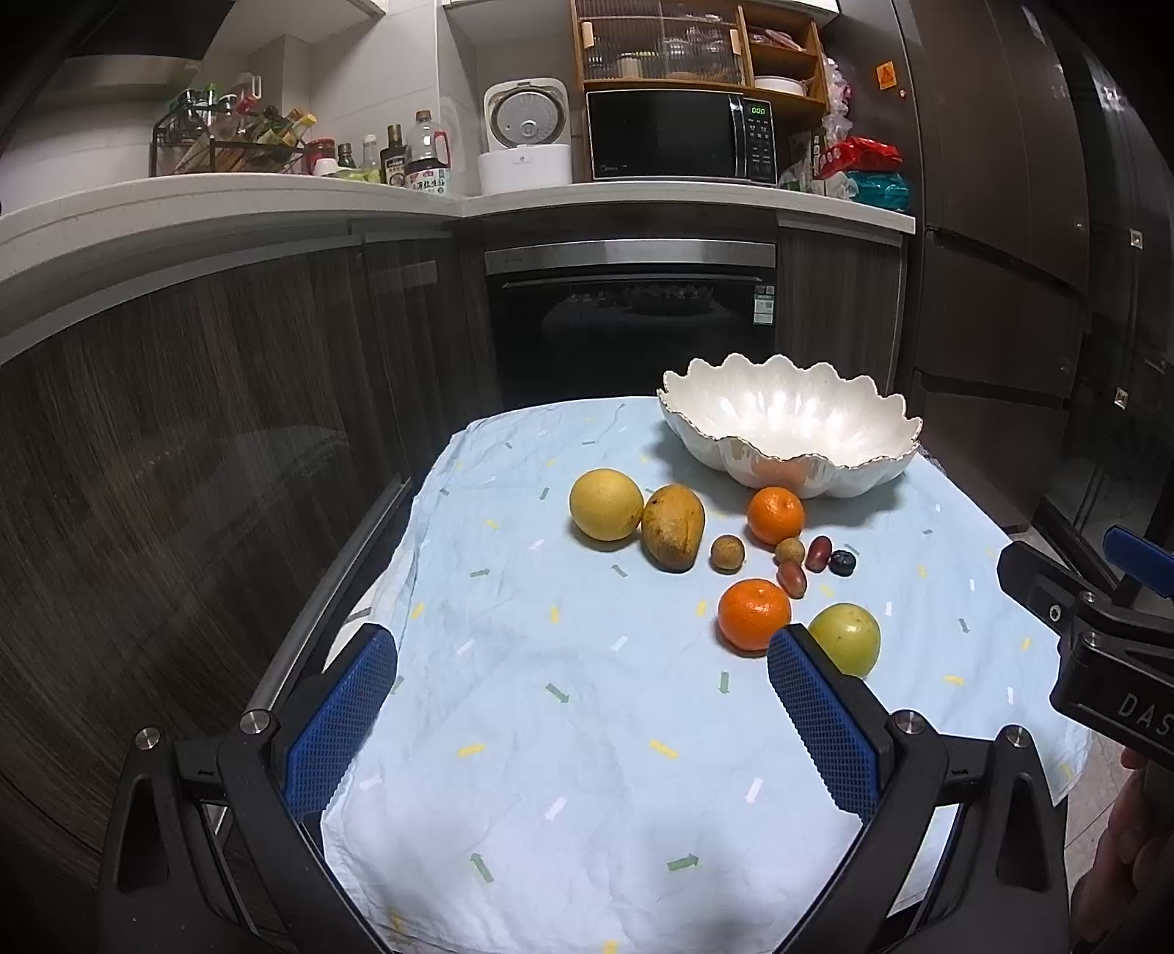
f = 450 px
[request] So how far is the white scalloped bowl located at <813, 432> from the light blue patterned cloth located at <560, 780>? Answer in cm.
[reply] 46.4
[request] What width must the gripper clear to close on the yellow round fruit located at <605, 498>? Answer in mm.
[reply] 55
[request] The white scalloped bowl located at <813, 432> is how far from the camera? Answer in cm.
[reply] 48.4
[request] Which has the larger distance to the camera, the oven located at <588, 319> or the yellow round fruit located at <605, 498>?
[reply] oven
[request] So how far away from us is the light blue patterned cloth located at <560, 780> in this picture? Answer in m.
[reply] 0.188
